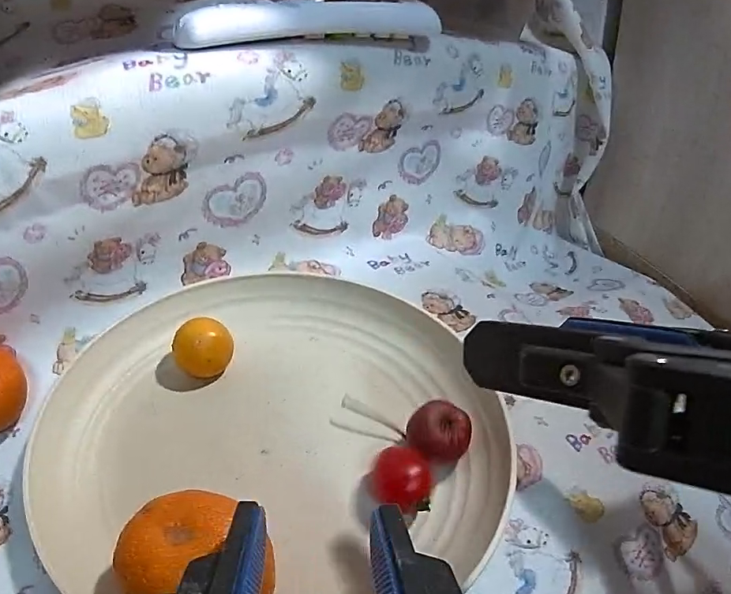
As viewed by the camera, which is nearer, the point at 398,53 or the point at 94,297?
the point at 94,297

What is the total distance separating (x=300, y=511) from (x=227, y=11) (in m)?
0.224

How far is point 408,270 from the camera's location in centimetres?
31.0

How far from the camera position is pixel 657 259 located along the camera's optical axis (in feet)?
1.248

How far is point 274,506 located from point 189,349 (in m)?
0.081

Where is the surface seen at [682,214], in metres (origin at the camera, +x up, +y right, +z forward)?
(0.083, 0.270, 0.347)

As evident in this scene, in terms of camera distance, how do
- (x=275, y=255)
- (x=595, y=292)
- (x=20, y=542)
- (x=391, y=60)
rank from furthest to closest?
(x=595, y=292), (x=275, y=255), (x=391, y=60), (x=20, y=542)

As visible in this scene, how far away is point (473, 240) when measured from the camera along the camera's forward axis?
366mm

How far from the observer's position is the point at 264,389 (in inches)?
8.45

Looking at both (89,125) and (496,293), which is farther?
(496,293)

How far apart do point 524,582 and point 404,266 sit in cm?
20.8

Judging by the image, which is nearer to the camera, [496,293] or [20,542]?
[20,542]

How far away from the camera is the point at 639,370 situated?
0.073 metres

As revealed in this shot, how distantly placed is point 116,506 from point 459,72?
300mm

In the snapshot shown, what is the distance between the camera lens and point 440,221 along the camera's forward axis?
35.7 centimetres

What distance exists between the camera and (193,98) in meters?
0.196

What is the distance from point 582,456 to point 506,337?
0.389ft

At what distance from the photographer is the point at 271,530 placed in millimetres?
158

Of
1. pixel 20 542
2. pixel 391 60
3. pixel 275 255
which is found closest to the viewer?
pixel 20 542

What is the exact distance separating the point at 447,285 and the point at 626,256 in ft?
0.722

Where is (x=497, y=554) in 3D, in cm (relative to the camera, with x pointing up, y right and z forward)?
(-9.5, 5.3, 16.1)

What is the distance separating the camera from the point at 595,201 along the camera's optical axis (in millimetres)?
416

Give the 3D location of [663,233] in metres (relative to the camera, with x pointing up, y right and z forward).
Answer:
(0.067, 0.261, 0.368)
